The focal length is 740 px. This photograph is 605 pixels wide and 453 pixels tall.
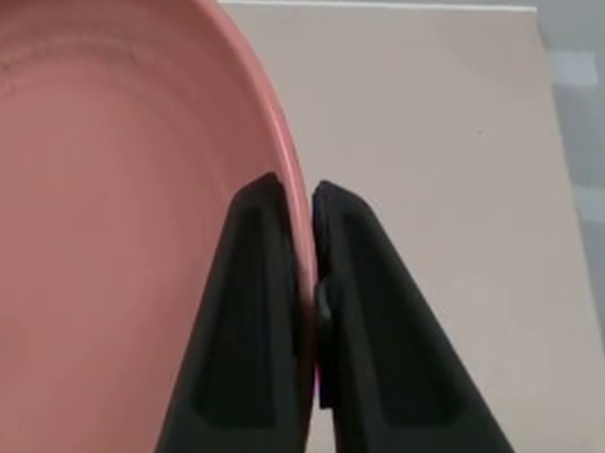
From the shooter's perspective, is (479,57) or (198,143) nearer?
(198,143)

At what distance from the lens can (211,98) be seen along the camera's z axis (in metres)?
0.141

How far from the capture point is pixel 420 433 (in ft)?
0.257

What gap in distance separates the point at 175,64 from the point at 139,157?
0.021 m

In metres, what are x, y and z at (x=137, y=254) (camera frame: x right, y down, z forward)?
(-0.034, 0.006, 0.149)

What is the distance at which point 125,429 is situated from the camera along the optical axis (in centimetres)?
14.2

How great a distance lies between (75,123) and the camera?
0.161 m

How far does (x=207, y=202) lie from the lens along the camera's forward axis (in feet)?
0.464

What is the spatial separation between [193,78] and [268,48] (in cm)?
44.9

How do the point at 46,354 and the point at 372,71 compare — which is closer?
the point at 46,354

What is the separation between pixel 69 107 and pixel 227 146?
0.152ft

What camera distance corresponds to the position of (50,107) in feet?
0.539

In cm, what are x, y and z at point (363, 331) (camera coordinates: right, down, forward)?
(0.7, 1.3, 9.1)

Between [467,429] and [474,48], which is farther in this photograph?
[474,48]

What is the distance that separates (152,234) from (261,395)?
7.4cm

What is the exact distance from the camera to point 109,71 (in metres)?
0.157

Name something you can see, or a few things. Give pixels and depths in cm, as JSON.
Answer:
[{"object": "plate", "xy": [7, 295], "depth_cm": 16.2}]

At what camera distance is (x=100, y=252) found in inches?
6.07
